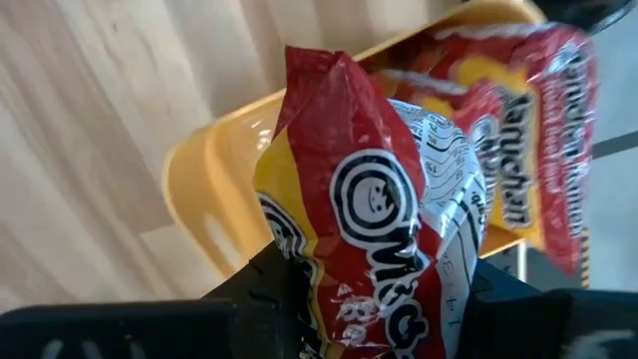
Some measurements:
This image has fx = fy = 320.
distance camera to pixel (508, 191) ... 0.17 meters
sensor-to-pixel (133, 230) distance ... 0.25 meters
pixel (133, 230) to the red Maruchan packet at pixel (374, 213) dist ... 0.25 meters
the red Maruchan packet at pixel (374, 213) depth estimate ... 0.06 meters
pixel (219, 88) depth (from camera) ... 0.22 meters
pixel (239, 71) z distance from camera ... 0.21 meters
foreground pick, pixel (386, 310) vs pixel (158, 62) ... pixel (386, 310)
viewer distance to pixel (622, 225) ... 1.50 meters
